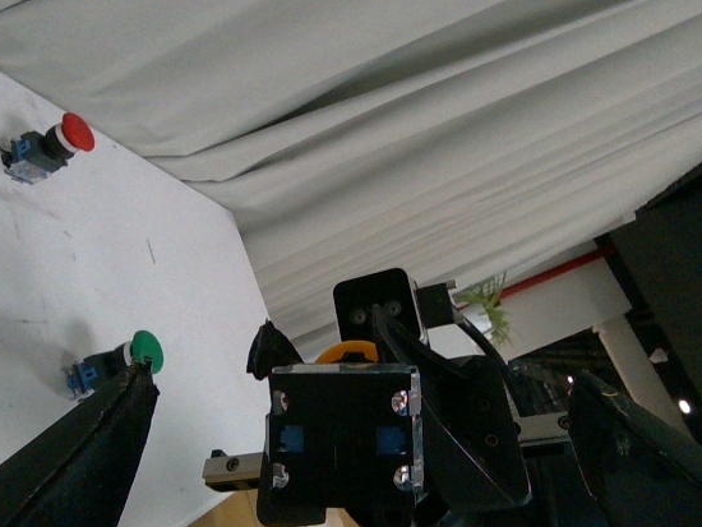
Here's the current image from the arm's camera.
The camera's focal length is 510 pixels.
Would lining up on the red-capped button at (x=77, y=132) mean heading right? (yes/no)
no

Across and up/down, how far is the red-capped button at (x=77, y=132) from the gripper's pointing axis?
To center the red-capped button at (x=77, y=132) on the tool axis, the gripper moves 0.219 m left and 0.060 m down.

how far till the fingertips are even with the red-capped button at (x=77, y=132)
Measured along the approach axis, the fingertips are short of the red-capped button at (x=77, y=132) by 0.378 m.

